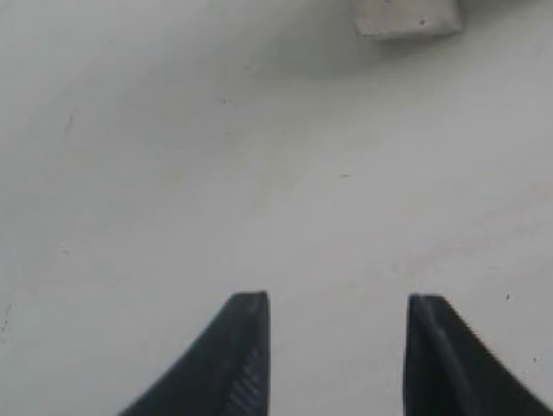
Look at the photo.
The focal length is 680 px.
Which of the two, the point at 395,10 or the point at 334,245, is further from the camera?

The point at 334,245 is further.

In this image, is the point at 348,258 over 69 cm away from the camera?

No.

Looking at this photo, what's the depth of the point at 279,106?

32.6 cm, roughly.

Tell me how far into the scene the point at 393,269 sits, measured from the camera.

Roughly 32.1 cm.

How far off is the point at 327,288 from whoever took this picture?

Roughly 33.4 cm from the viewpoint.

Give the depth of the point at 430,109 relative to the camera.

The camera is 30.2 cm from the point at 430,109.

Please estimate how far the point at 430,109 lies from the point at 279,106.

Straight line: 7.2 cm.

